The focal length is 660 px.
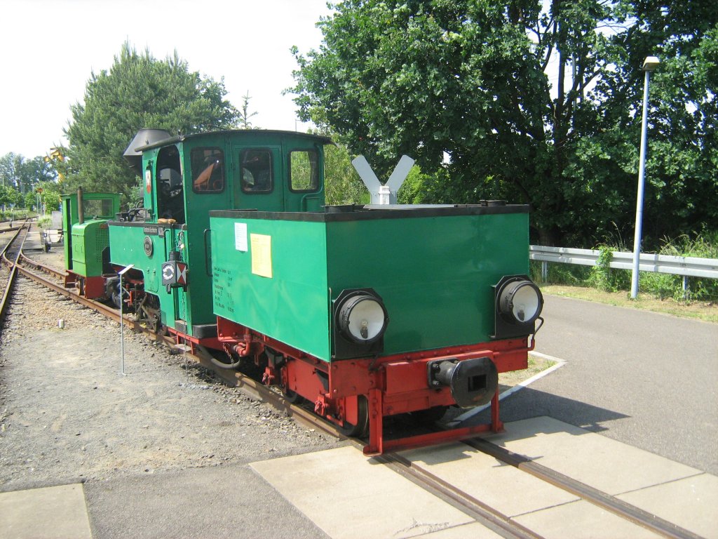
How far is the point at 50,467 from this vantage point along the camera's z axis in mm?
5078

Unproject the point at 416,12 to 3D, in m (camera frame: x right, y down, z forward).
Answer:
(1.37, -6.08, 15.64)

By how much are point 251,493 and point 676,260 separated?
9.95 metres

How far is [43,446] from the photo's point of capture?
552 centimetres

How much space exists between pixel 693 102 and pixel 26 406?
12990mm

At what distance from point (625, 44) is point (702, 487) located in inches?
487

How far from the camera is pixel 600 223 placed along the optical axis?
622 inches

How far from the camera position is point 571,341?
30.3 feet

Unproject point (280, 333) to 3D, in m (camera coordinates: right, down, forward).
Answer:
(-0.66, 0.53, 5.52)

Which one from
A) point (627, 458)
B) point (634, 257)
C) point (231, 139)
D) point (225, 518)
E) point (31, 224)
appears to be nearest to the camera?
point (225, 518)

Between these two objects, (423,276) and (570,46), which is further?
(570,46)

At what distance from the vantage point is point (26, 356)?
9055 mm

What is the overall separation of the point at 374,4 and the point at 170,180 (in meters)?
10.3

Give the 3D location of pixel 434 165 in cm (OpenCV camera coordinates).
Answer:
(195, -268, 1708)

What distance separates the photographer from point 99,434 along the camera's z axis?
5.81 meters

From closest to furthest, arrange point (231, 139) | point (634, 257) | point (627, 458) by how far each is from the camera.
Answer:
point (627, 458) → point (231, 139) → point (634, 257)

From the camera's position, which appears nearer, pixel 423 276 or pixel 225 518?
pixel 225 518

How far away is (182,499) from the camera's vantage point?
175 inches

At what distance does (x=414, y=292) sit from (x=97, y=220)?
33.4ft

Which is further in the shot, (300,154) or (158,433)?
(300,154)

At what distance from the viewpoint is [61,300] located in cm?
1474

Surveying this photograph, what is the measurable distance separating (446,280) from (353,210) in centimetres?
94

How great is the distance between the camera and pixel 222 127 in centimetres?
3884
